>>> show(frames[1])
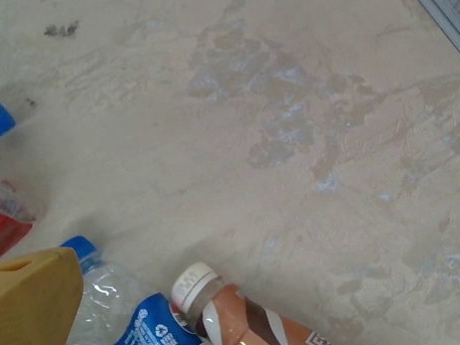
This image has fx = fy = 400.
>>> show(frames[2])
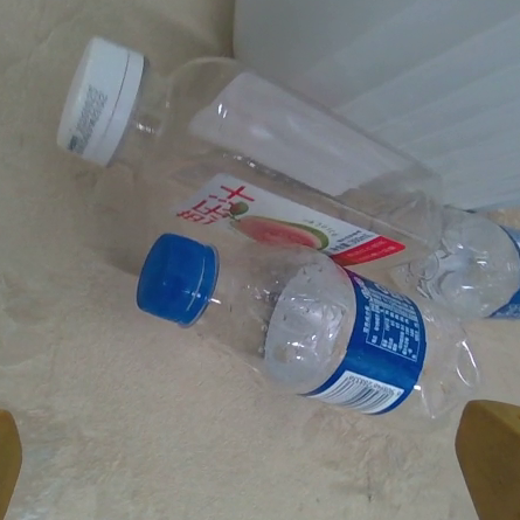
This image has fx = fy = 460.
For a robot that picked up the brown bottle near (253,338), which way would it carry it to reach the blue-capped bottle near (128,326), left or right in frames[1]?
left

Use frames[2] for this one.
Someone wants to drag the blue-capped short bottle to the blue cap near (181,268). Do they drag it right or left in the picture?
left

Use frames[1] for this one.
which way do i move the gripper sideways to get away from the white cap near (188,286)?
right

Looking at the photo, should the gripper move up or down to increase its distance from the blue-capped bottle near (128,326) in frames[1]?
up

